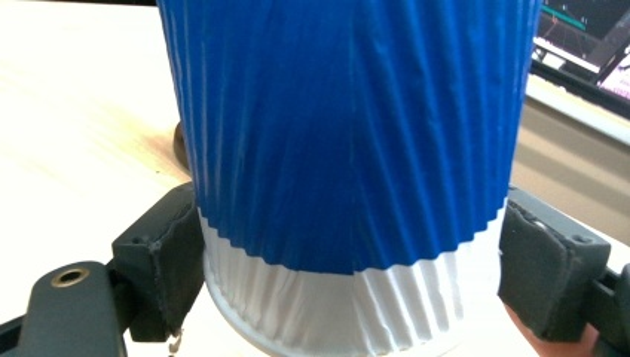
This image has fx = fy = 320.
* **nearer the camera, the spot at pixel [421, 307] or the spot at pixel [119, 179]:** the spot at pixel [421, 307]
* **depth reading for the spot at pixel [621, 252]:** 42 centimetres
* **the spot at pixel [63, 228] distance from viewpoint:** 17 centimetres
* **closest between the spot at pixel [30, 204] and the spot at pixel [36, 274]:** the spot at pixel [36, 274]
* **camera range to the spot at pixel [57, 57]:** 30 centimetres
* **est. distance the spot at pixel [119, 179] to the spot at pixel [36, 274]:** 8 centimetres
